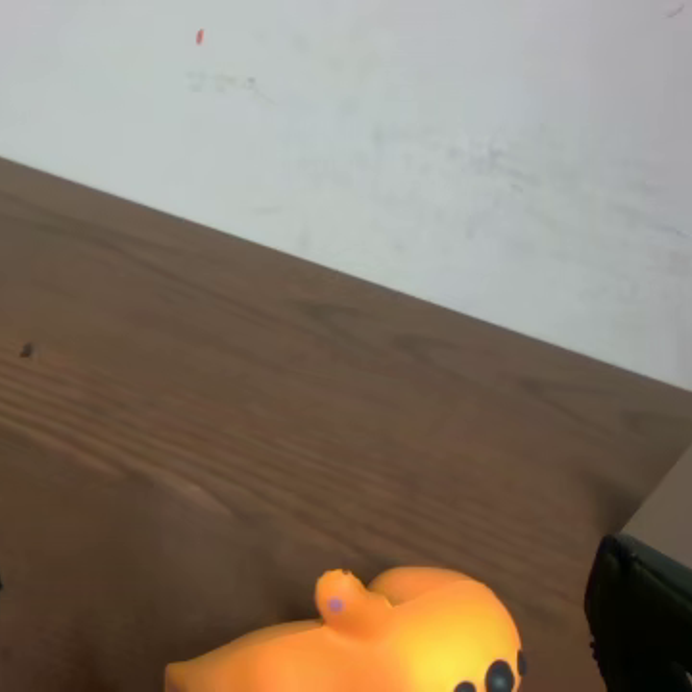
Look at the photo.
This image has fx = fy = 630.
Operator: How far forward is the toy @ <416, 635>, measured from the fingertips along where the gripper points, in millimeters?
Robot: Roughly 75 mm
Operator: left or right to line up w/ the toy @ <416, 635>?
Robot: Right
